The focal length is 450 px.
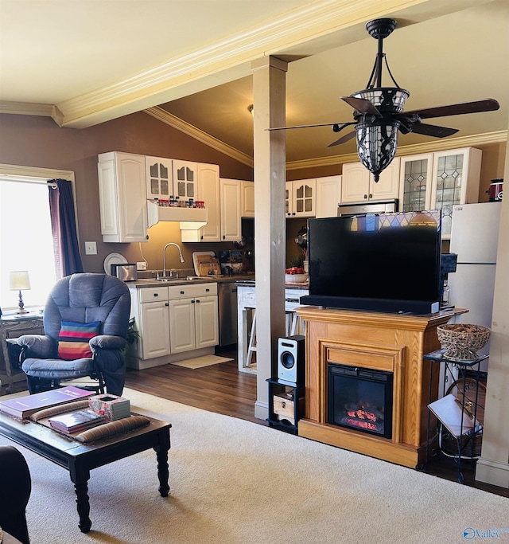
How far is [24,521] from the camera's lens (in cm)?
171

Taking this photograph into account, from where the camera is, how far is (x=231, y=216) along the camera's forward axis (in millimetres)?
6082

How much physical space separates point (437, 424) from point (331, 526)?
45.3 inches

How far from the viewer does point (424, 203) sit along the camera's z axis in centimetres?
521

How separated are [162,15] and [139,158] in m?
2.35

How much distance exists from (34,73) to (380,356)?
353 cm

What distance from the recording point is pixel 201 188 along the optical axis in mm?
5703

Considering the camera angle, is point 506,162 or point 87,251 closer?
point 506,162

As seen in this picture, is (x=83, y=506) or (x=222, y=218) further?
(x=222, y=218)

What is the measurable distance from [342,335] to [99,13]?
2565 mm

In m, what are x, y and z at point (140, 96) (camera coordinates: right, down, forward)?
(-1.02, -1.57, 4.05)

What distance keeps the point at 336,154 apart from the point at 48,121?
367 centimetres

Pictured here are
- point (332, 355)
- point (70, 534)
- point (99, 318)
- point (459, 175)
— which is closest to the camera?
point (70, 534)

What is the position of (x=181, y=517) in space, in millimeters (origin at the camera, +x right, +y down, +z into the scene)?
(-359, 1207, 2229)

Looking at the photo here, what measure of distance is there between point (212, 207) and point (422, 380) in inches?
150

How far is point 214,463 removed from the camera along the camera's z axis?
278 centimetres

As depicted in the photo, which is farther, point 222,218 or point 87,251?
point 222,218

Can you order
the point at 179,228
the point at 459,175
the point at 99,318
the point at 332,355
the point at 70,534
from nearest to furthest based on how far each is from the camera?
the point at 70,534
the point at 332,355
the point at 99,318
the point at 459,175
the point at 179,228

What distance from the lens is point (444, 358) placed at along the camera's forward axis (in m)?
2.51

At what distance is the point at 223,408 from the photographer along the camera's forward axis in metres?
3.70

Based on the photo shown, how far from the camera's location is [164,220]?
5168 millimetres

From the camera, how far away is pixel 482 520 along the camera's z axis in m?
2.17

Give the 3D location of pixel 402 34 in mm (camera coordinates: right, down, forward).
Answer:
(1123, -1804, 3441)
